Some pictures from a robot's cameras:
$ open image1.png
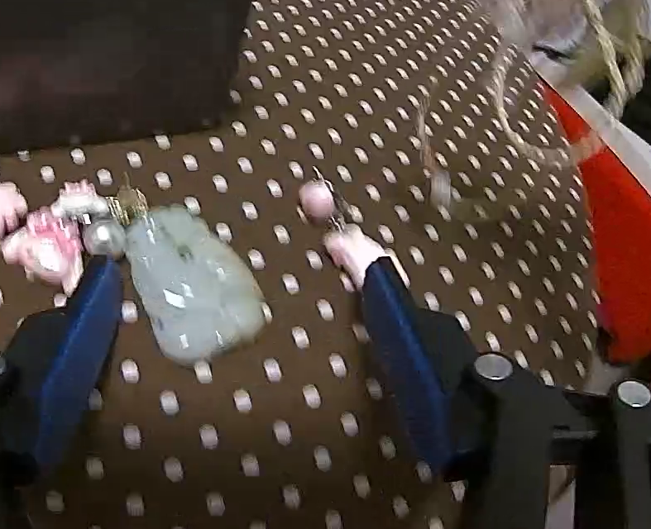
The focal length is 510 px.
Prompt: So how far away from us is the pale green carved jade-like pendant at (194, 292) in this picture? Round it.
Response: 0.12 m

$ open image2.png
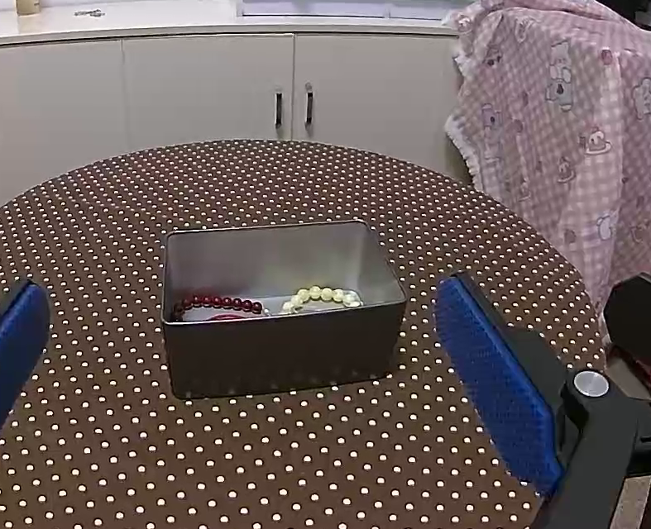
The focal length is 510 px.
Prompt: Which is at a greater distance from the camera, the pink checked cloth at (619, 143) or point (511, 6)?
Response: Point (511, 6)

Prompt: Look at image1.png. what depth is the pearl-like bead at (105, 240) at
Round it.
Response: 0.12 m

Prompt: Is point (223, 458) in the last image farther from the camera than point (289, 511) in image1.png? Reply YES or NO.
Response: YES

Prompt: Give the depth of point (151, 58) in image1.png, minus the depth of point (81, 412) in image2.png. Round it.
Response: -0.16 m

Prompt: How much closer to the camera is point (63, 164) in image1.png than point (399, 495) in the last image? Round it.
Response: 0.13 m

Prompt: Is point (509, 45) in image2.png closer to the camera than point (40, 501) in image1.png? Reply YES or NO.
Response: NO

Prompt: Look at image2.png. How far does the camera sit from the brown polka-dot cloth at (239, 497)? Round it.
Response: 0.25 m

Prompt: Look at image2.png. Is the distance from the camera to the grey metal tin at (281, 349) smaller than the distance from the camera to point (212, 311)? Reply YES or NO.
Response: YES

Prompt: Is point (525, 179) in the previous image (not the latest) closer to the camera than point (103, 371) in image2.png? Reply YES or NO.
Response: YES

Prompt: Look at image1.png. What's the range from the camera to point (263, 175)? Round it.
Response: 0.15 m

